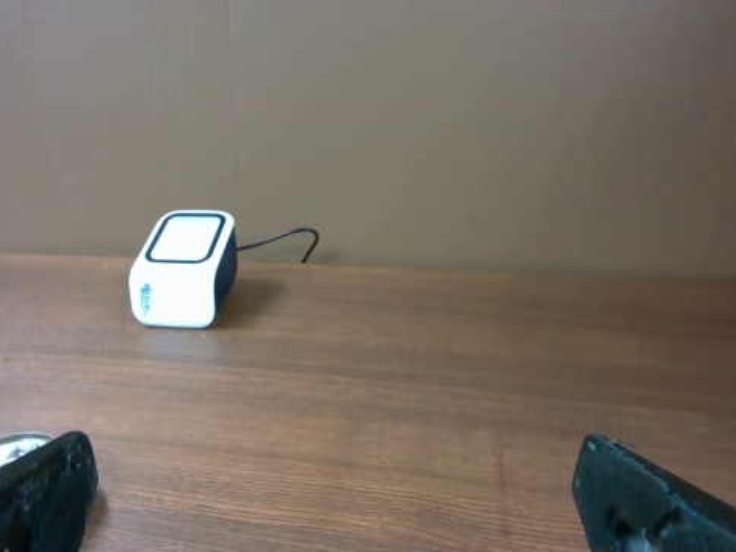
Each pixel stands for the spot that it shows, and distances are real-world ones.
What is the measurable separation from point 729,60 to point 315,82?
0.435 meters

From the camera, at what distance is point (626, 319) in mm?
529

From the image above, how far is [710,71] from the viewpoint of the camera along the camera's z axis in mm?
539

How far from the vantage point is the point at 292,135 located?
598 millimetres

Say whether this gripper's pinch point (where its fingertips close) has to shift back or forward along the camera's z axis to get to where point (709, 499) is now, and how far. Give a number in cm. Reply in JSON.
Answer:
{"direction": "back", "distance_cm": 2.3}

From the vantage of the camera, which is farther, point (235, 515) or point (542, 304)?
point (542, 304)

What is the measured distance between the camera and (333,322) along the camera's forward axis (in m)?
0.513

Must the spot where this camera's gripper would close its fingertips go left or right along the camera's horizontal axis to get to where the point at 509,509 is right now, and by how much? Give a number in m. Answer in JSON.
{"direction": "right", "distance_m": 0.093}

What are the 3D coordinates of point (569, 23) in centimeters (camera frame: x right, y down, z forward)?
(20.9, -26.3, 52.9)

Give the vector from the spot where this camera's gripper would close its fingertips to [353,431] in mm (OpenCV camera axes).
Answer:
(-5, 81, 275)

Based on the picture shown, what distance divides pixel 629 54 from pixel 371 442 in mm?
480

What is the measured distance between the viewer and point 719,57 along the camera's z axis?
0.533m

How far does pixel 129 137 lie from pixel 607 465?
66.2 centimetres

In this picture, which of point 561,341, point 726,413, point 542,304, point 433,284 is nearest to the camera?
point 726,413

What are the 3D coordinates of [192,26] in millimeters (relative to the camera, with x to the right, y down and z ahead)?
(-202, -286, 555)

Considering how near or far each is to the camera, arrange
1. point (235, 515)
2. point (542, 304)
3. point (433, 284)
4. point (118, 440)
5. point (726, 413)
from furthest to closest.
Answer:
point (433, 284) → point (542, 304) → point (726, 413) → point (118, 440) → point (235, 515)

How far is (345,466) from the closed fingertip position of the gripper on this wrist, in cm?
26.2

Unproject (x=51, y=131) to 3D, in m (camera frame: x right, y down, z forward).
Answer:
(-0.411, -0.188, 0.616)

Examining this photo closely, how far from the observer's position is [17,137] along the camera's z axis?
0.622 metres

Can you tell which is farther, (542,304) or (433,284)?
(433,284)

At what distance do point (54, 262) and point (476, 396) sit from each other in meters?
0.578

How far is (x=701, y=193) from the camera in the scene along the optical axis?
59.2 cm

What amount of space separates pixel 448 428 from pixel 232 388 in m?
0.179

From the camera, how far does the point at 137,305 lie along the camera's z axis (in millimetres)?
489

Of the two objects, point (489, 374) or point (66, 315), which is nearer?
point (489, 374)

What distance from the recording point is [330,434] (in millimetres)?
366

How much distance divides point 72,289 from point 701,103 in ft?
2.433
